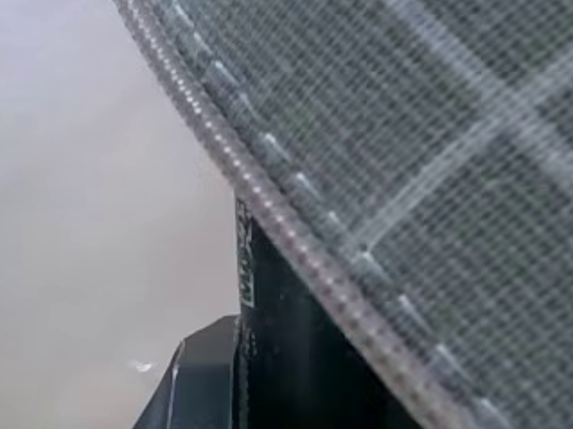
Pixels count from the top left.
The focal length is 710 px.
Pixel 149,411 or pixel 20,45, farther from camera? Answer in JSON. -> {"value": "pixel 20,45"}
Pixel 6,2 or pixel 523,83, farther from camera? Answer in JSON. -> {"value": "pixel 6,2"}
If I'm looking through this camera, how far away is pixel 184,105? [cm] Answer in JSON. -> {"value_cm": 6.3}
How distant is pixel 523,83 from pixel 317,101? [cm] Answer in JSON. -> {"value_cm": 1.7}
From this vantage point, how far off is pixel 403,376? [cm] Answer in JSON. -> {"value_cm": 5.6}
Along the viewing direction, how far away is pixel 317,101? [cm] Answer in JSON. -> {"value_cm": 6.5}
